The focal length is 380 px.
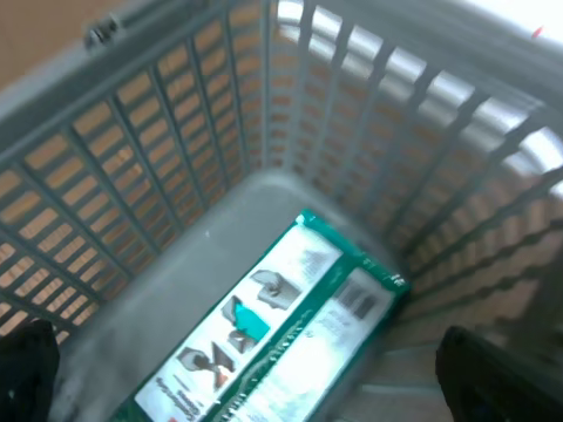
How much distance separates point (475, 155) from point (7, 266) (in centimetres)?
34.1

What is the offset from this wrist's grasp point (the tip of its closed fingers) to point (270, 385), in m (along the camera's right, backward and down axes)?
(-0.003, -0.256, 0.127)

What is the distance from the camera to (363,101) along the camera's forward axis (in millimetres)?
317

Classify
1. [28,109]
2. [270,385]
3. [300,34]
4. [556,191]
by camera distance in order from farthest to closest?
1. [270,385]
2. [300,34]
3. [556,191]
4. [28,109]

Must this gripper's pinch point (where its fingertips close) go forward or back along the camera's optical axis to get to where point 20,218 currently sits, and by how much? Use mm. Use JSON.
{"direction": "forward", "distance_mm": 145}

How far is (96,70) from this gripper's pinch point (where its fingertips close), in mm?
207

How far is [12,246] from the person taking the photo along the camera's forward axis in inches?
9.68

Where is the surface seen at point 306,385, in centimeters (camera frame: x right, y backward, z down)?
(2.3, -35.3, 16.1)

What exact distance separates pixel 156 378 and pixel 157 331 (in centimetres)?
4.4

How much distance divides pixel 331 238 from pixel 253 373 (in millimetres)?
160

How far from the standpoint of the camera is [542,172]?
0.246 meters

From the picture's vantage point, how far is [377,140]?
33.6cm

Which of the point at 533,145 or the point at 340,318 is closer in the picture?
the point at 533,145

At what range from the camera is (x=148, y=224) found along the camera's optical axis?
35.5 cm

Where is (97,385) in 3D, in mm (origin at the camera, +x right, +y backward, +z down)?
(-174, -347, 165)

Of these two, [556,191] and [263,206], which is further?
[263,206]

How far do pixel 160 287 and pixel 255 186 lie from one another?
157mm

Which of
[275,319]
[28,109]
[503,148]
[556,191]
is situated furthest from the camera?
[275,319]

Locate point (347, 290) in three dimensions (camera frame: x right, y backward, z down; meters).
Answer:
(0.067, -0.396, 0.081)

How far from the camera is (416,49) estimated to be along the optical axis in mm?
262

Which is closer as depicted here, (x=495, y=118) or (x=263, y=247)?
(x=495, y=118)

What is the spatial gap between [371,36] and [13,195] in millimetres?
263

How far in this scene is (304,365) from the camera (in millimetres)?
360

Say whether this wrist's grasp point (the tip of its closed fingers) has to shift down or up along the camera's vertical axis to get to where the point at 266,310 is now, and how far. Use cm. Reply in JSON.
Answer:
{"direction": "down", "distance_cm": 6.5}

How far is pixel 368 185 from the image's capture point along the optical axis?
38.2cm

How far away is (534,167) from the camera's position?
25.0 centimetres

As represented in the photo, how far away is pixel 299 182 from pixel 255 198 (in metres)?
0.056
